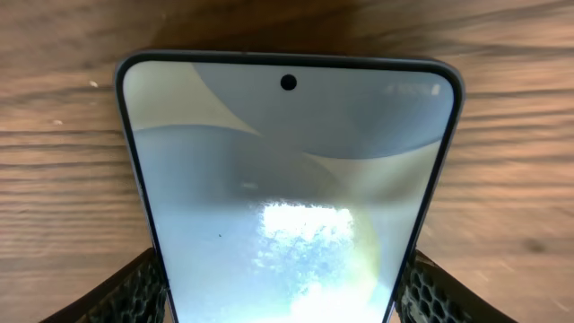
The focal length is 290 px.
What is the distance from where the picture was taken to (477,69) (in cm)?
7.4

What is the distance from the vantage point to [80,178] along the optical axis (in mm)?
100

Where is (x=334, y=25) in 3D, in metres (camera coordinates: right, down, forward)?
(0.011, -0.033, 0.070)

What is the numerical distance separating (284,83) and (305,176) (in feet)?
0.073

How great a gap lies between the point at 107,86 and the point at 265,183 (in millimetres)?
53

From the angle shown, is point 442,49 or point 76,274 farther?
point 76,274

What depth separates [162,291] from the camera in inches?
3.45

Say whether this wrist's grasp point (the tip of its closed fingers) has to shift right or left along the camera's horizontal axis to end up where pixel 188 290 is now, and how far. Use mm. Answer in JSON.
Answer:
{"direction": "left", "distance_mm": 30}

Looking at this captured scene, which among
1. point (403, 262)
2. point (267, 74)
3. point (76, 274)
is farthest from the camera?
point (76, 274)

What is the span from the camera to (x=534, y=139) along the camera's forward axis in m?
0.084

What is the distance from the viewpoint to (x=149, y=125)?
0.066m

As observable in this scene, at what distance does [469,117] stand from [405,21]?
0.033 meters

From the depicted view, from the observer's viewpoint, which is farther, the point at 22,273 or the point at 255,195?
the point at 22,273

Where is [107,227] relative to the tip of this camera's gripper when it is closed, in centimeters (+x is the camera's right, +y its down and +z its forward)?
(-6.9, -0.8, 1.7)

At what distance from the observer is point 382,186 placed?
0.071 meters

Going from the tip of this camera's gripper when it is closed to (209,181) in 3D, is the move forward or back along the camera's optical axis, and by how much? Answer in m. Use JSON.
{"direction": "back", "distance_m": 0.024}

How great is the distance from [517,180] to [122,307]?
0.118 meters

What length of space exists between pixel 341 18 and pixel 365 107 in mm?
24

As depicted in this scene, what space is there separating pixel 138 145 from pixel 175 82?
0.018 metres

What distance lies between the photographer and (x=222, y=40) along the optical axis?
0.074m

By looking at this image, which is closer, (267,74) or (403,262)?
(267,74)

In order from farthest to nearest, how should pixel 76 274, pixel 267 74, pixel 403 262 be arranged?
1. pixel 76 274
2. pixel 403 262
3. pixel 267 74

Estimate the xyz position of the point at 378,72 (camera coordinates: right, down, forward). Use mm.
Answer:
(18, -18, 59)

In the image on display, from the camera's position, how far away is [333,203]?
0.074m

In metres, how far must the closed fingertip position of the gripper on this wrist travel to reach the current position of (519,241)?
0.087

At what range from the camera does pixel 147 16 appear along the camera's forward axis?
0.071 meters

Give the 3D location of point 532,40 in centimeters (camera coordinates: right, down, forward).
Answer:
(5.9, -2.9, 7.0)
